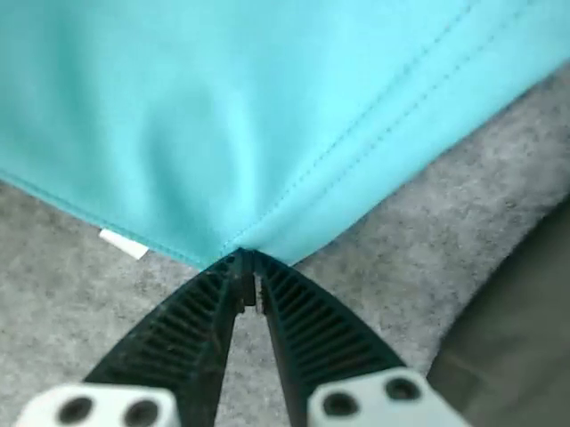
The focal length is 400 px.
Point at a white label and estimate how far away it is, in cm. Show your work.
Location: (123, 243)
Opposite edges: (100, 232), (144, 254)
Size in pixels = sqrt((144 - 100)^2 + (254 - 232)^2) = 49 px
Physical size ≈ 1.5 cm
Distance = focal length * physical size / size in pixels = 400 * 1.5 / 49 = 12.2 cm
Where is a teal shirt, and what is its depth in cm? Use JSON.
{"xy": [205, 108], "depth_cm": 11.3}
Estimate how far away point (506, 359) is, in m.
0.127
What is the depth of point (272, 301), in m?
0.106
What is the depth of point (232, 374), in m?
0.153
